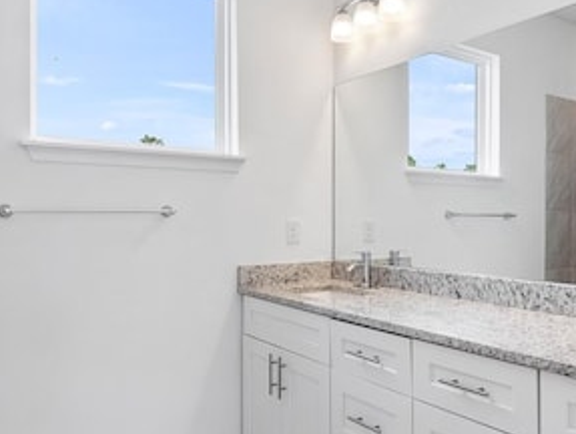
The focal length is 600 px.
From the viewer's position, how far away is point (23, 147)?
2.26 metres

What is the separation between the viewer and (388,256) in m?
2.60

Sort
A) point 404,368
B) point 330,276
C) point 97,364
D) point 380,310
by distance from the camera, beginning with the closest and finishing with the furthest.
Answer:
1. point 404,368
2. point 380,310
3. point 97,364
4. point 330,276

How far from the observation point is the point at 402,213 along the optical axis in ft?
8.35

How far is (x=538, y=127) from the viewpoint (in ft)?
6.43

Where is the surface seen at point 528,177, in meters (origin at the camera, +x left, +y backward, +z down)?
(-0.85, -1.99, -0.14)

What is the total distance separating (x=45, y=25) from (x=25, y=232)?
77 cm

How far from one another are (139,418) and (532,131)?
6.14 feet

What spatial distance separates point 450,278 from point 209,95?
1.31 meters

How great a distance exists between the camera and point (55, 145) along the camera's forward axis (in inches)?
89.8

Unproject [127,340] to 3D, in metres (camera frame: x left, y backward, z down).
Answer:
(0.60, -2.45, 0.48)

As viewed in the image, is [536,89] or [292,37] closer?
[536,89]

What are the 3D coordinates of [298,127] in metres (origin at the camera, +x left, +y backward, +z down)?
(-0.07, -2.81, -0.42)

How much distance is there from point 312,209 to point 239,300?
0.54 metres

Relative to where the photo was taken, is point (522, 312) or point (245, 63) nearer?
point (522, 312)

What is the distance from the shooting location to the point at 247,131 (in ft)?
8.77

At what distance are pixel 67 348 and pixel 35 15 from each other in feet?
4.00

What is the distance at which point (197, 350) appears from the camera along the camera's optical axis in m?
2.59

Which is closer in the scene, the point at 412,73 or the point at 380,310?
the point at 380,310

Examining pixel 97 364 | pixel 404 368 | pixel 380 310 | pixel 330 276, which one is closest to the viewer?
pixel 404 368

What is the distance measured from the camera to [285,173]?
109 inches

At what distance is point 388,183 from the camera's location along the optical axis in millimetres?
2614

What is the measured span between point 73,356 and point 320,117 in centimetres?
146
